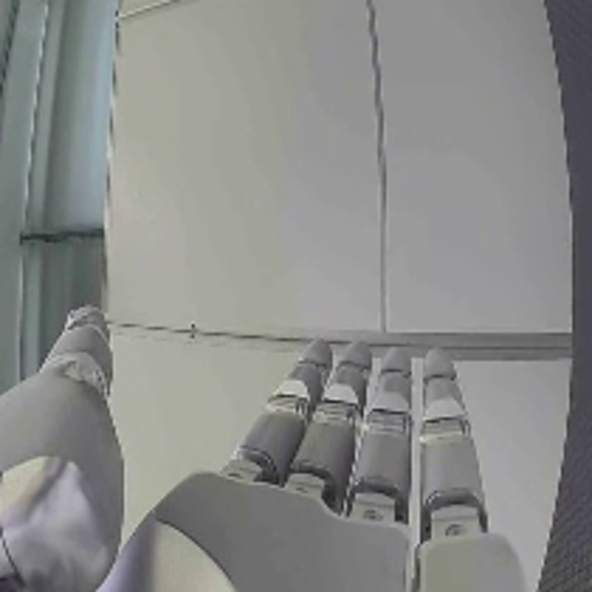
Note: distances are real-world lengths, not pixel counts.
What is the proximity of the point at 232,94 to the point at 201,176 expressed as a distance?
21.7 centimetres

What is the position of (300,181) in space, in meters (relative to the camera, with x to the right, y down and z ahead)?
(0.015, -0.245, 1.020)

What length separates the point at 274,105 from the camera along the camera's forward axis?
102.5cm

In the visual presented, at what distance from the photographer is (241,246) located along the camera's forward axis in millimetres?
1066

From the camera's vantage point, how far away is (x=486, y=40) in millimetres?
890

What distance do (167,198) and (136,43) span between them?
0.474m

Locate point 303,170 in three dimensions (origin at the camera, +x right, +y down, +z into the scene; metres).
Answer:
(0.023, -0.269, 1.017)

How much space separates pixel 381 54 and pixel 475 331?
61.6 cm

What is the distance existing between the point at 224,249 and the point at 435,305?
23.01 inches

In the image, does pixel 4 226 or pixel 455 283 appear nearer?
pixel 455 283

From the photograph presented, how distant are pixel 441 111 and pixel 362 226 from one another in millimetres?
320

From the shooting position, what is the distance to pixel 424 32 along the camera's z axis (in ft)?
3.036

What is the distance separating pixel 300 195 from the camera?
1022 millimetres

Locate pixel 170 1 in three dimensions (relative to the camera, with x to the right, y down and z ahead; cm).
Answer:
(-38.8, -78.8, 107.4)

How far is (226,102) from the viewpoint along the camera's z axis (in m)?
1.058

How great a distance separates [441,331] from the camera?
938 mm

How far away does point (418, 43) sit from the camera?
93.1 centimetres

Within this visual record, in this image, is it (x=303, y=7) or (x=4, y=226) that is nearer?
(x=303, y=7)

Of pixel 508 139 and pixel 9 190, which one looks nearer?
pixel 508 139

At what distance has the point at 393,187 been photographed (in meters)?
0.962

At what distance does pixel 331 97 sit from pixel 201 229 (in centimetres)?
47.9
